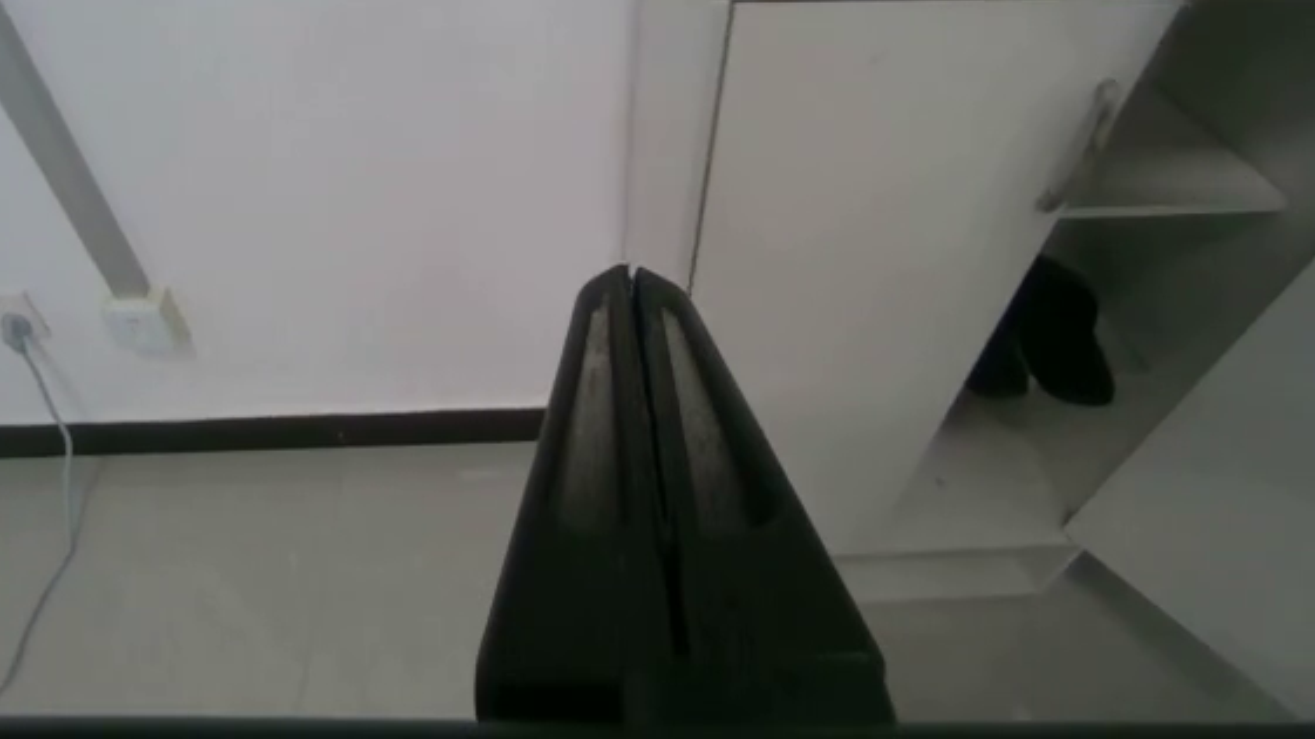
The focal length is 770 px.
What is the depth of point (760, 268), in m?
0.478
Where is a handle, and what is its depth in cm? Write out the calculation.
Location: (1095, 127)
Edge pixels: (1051, 211), (1118, 82)
Size in pixels = √((1118 − 1051)² + (211 − 82)²) = 145 px
Physical size ≈ 8.2 cm
Depth = focal length × physical size ÷ size in pixels = 770 × 8.2 ÷ 145 = 43.5 cm
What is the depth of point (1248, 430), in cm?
62.3
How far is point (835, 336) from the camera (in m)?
0.536
